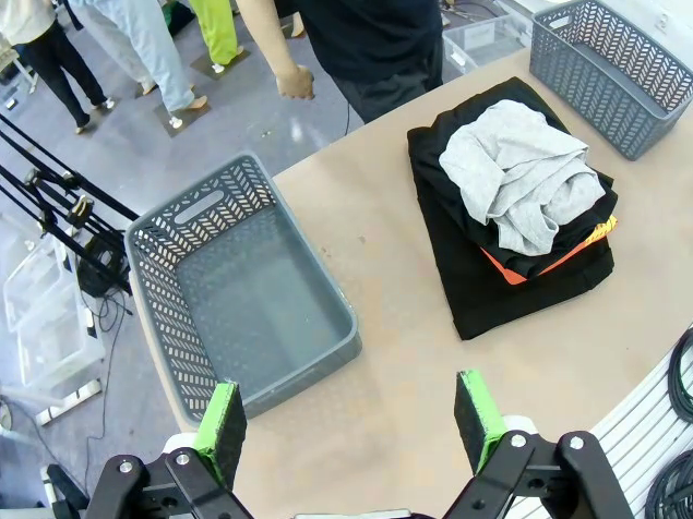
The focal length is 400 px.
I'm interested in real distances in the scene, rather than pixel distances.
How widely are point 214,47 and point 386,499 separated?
2.409m

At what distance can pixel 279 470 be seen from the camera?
46.5 centimetres

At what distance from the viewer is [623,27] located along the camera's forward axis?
1.795 ft

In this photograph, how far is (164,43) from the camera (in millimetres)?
1566

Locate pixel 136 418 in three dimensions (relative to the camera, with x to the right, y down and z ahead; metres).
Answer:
(-0.883, 0.668, 1.410)

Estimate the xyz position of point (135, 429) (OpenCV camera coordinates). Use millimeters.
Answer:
(-885, 712, 1391)

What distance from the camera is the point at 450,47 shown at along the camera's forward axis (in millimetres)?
1804

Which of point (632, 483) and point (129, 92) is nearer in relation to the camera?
point (632, 483)

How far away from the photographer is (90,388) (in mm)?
1467

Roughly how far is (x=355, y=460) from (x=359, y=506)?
0.062 m

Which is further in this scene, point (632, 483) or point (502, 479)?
point (632, 483)

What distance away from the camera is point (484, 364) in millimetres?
477

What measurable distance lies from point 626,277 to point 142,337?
172.3 cm

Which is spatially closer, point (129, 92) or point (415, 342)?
point (415, 342)

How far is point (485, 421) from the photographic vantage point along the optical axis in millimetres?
107

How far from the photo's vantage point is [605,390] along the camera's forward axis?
42.8cm

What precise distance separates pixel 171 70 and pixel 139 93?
2.745 feet
